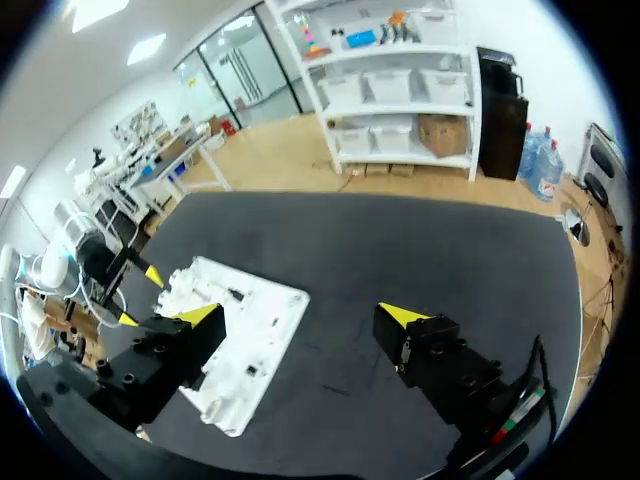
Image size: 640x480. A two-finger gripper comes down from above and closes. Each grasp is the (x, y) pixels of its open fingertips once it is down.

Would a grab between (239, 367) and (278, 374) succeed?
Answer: Yes

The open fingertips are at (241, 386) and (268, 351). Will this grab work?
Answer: Yes

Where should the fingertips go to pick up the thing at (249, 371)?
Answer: [[244, 379], [270, 362]]

